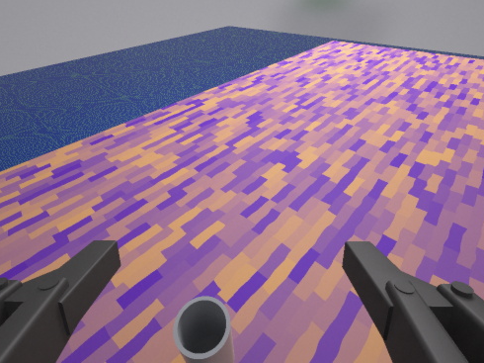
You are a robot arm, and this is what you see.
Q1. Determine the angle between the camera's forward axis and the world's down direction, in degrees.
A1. 49

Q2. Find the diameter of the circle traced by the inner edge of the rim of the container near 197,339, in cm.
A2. 2.8

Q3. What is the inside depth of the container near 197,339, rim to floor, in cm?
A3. 5.6

